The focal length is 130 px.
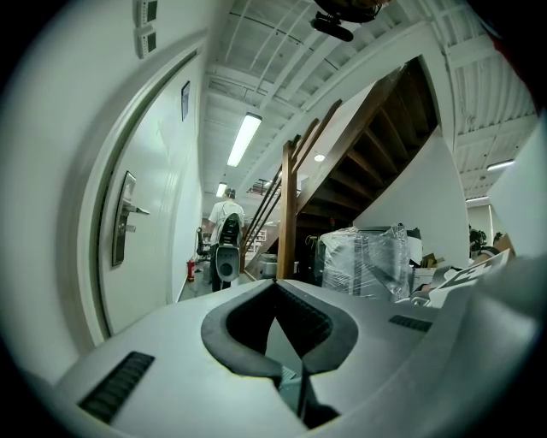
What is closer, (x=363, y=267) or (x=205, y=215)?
(x=363, y=267)

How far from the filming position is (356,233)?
40.90 inches

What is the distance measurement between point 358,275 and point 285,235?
3.408ft

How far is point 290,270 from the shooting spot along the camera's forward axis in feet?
5.72

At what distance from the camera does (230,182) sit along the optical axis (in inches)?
178.96

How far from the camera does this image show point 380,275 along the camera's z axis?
2.745 feet

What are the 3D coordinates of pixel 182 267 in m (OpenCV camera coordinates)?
(-1.716, 0.899, 2.090)

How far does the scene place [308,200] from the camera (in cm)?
175.3

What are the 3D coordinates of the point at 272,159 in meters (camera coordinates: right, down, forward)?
(-0.026, -1.323, 2.701)

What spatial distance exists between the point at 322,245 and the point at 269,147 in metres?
2.19

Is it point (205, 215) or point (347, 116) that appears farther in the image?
point (205, 215)

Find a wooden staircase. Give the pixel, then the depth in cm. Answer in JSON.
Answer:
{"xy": [291, 214], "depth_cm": 186.7}

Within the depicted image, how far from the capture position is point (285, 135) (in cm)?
195.6

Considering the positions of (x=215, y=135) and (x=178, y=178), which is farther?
(x=215, y=135)

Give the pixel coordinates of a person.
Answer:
[226,212]

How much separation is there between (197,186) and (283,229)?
9.699 feet

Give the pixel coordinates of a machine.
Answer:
(226, 256)

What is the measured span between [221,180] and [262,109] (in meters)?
3.37

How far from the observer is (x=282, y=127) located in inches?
81.88

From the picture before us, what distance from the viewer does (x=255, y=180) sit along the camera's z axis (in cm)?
381.8
